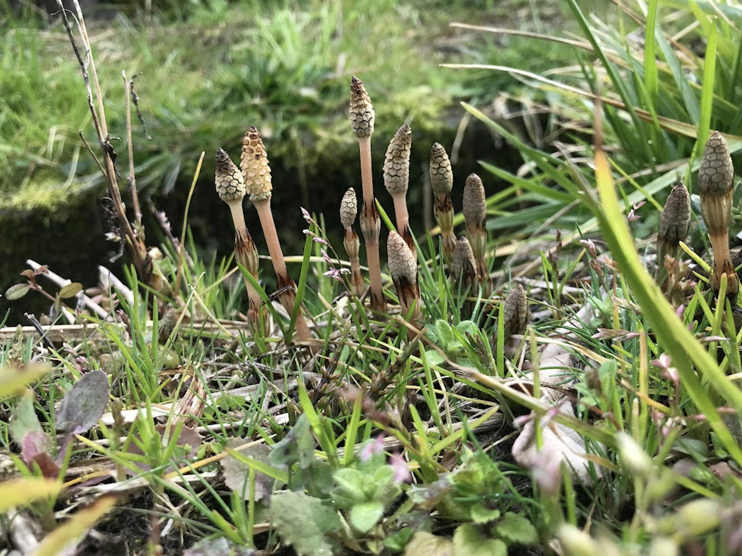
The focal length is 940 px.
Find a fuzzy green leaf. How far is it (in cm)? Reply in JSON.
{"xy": [516, 529], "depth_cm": 26.7}
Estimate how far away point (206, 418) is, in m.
0.331
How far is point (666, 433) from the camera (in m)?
0.277
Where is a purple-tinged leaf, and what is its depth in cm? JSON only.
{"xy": [28, 430], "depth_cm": 29.3}
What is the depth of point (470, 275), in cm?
36.6
